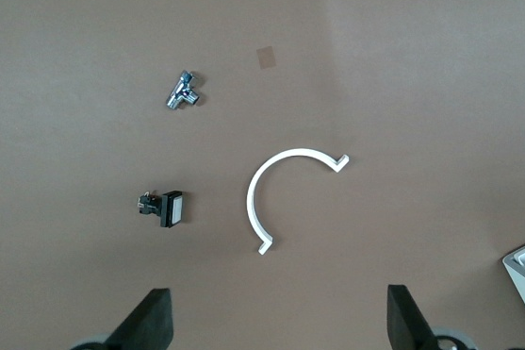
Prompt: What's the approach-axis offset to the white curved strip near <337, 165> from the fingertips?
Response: 15.2in

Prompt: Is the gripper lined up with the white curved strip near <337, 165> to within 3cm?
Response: no

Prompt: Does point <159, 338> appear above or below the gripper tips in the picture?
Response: below

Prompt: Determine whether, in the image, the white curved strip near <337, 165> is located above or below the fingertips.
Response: above

